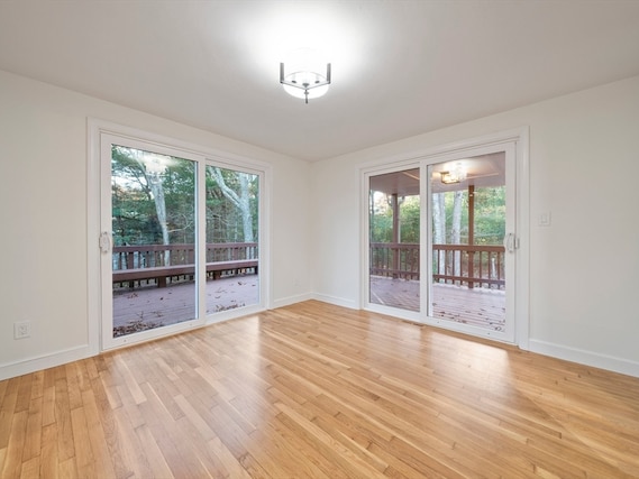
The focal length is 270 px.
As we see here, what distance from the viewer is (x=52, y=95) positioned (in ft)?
7.51

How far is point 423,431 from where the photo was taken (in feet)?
5.03

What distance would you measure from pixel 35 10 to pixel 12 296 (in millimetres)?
2049

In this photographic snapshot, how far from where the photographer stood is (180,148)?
310 cm

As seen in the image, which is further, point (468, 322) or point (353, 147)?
point (353, 147)

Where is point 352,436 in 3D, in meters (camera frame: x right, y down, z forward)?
(0.18, 1.11, 1.49)

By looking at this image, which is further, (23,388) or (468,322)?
(468,322)

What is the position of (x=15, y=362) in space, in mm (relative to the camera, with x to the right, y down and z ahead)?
(-2438, 989, 2122)

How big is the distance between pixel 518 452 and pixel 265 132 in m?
3.57

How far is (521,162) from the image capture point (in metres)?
2.66

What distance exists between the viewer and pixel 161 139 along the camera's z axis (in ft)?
9.58

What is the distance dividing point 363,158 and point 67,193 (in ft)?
11.3

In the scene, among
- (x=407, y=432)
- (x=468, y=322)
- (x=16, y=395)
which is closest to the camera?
(x=407, y=432)

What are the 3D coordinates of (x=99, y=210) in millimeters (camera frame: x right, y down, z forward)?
(-2111, -281, 2542)

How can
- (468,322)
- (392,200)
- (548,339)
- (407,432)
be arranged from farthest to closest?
(392,200) → (468,322) → (548,339) → (407,432)

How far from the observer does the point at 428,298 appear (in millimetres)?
3393

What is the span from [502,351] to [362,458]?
6.53 ft

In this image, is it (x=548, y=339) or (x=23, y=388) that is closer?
(x=23, y=388)

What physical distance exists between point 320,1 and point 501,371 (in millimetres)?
2926

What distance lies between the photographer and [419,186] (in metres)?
3.50

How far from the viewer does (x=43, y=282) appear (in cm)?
226

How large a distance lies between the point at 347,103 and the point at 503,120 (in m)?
1.65

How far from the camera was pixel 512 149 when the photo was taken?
2.74m
